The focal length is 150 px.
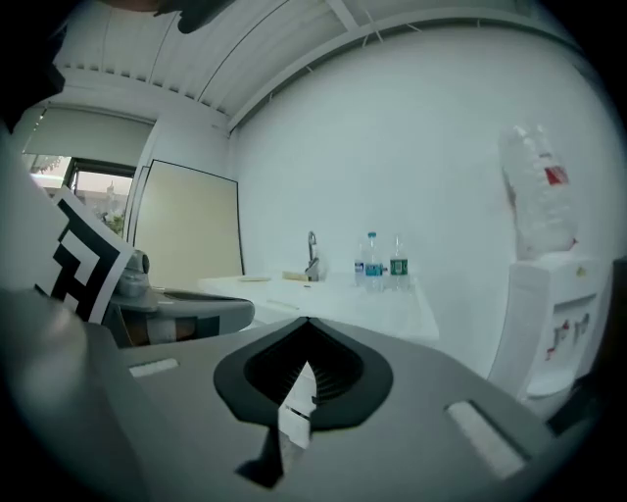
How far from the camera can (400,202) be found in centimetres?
59.9

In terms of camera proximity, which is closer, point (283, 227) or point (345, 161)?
point (345, 161)

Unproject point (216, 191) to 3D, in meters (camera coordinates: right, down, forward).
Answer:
(-0.966, -0.573, 1.270)

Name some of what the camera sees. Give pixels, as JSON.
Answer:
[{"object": "water dispenser", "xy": [549, 324]}]

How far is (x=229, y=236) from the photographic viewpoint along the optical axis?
1.310m

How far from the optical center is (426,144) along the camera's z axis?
50.7cm

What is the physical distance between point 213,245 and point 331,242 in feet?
3.437

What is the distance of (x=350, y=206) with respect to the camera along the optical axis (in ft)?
2.442

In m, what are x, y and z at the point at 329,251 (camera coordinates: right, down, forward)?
(0.093, 0.014, 0.812)

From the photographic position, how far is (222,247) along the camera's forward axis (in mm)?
1234

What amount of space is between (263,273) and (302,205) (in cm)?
62.8

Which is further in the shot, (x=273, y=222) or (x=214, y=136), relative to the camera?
(x=214, y=136)

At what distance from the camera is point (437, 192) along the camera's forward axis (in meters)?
0.501

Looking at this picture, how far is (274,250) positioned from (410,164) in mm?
990

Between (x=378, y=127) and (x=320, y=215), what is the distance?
0.601 meters

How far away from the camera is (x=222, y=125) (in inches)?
60.56

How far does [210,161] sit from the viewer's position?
1448 millimetres

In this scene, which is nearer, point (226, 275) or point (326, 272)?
point (326, 272)
